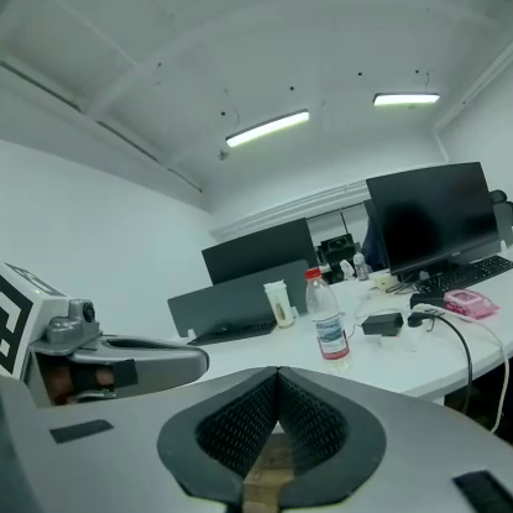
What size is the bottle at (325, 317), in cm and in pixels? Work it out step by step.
Actual span ≈ 19.3 cm
Opposite edges: (311, 269), (338, 359)
Span in the image = √((338 - 311)² + (359 - 269)²) = 94 px
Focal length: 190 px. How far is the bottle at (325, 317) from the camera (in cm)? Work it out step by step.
Depth = focal length × actual span / span in the image = 190 × 19.3 / 94 = 39.0 cm
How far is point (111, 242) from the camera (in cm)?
142.5
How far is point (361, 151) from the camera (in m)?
3.074
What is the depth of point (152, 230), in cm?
203.1
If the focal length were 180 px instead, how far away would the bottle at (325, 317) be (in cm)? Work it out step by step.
Depth = focal length × actual span / span in the image = 180 × 19.3 / 94 = 37.0 cm
